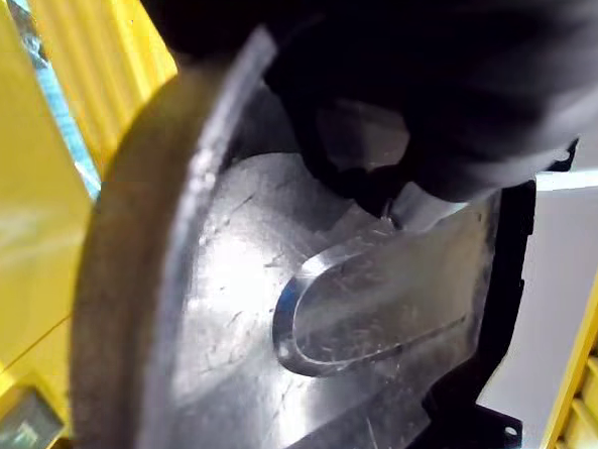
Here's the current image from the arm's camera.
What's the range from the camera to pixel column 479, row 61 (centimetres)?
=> 4.3 centimetres.
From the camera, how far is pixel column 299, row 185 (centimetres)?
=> 11.0 centimetres.
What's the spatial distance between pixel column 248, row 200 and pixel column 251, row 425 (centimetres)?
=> 8.3 centimetres.
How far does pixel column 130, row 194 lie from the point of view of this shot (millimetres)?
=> 59 millimetres.
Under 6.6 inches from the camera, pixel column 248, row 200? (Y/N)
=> Y.
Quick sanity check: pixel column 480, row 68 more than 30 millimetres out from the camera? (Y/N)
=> Y.
